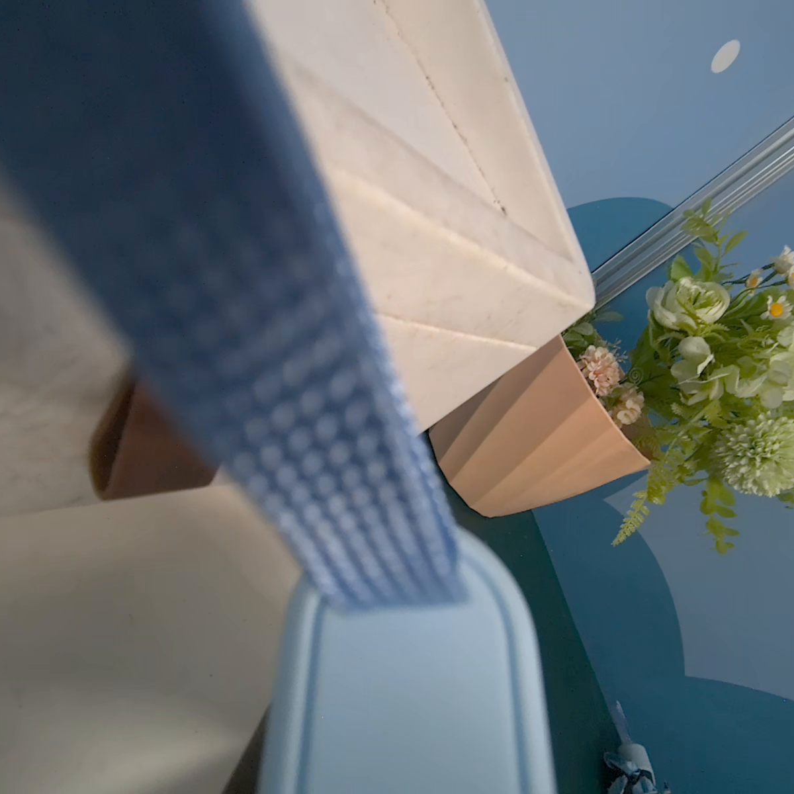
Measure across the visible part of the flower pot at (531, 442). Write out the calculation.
Physical span ≈ 16.3 cm
Edge pixels: (464, 500), (599, 403)
Span in the image = √((599 − 464)² + (500 − 403)²) = 166 px
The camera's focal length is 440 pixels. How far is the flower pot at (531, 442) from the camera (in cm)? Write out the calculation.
Distance = focal length × physical span / span in the image = 440 × 16.3 / 166 = 43.2 cm
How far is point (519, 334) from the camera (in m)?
0.132
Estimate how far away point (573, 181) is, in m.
0.486
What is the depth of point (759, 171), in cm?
49.5
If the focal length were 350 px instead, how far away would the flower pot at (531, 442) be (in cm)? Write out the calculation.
Distance = focal length × physical span / span in the image = 350 × 16.3 / 166 = 34.4 cm
